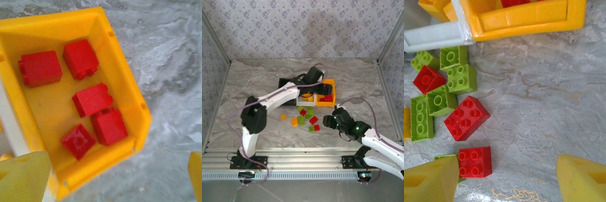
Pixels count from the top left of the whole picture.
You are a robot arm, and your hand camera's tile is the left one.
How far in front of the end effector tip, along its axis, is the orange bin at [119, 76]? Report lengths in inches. 4.9
